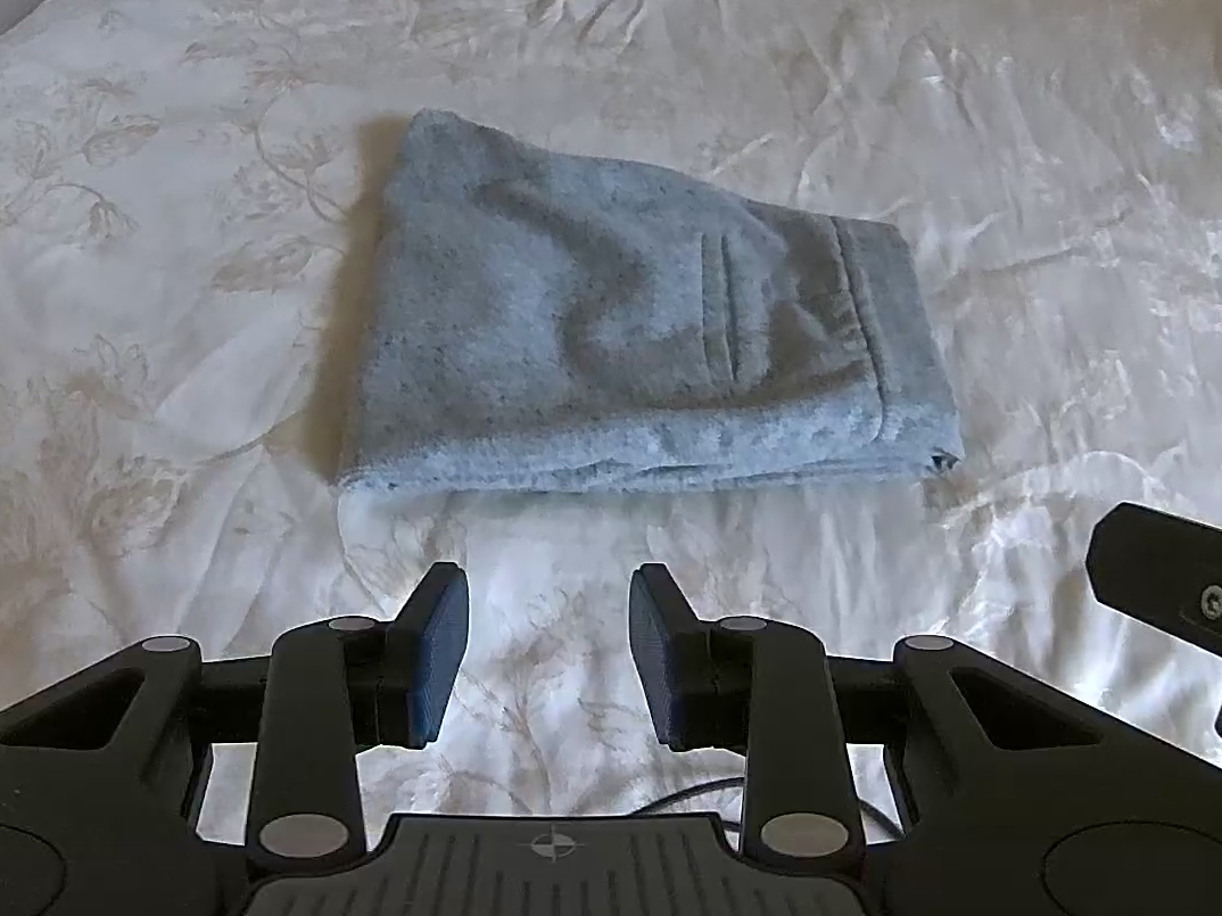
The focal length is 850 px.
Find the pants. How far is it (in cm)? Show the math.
Location: (640, 328)
Opposite edges: (367, 297), (938, 350)
Apparent span = √((938 − 367)² + (350 − 297)²) = 573 px
Real span ≈ 28.5 cm
Depth = focal length × real span / apparent span = 850 × 28.5 / 573 = 42.3 cm
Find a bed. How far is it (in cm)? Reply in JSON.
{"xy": [958, 9], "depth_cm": 66.7}
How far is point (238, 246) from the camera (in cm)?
43.6
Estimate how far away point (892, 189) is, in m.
0.484
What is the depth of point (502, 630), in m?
0.335
